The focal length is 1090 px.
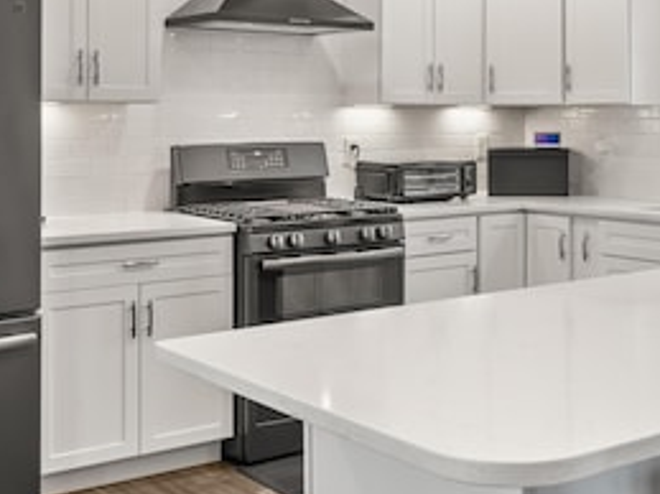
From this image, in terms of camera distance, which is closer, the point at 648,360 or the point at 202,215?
the point at 648,360

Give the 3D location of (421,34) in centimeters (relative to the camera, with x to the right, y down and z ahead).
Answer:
(43, -100, 505)

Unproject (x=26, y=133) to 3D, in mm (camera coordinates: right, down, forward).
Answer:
(-967, -367, 3539)

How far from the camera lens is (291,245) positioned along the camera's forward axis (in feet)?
14.1

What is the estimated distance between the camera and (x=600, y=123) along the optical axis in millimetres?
5412

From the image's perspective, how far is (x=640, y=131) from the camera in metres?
5.20

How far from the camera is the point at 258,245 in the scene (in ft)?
13.8

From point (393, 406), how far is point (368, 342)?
41 cm

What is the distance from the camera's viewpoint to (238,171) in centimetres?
479

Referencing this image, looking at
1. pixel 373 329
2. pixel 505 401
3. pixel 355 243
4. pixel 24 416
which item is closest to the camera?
pixel 505 401

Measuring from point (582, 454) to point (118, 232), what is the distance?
2.84 m

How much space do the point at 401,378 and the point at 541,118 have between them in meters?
4.24

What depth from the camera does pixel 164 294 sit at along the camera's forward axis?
13.4 feet

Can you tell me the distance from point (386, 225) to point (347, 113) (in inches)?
34.9

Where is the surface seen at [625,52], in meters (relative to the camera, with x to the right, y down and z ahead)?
(1.35, -0.88, 4.85)

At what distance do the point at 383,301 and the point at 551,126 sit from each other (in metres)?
1.70

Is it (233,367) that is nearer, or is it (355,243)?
(233,367)

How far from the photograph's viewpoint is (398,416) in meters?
1.51

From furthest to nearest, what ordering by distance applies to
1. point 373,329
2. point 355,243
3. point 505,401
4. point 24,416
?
point 355,243 → point 24,416 → point 373,329 → point 505,401

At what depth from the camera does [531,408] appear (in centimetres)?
154

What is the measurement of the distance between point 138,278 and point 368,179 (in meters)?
1.40

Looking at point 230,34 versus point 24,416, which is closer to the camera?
point 24,416

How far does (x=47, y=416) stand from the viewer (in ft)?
12.7
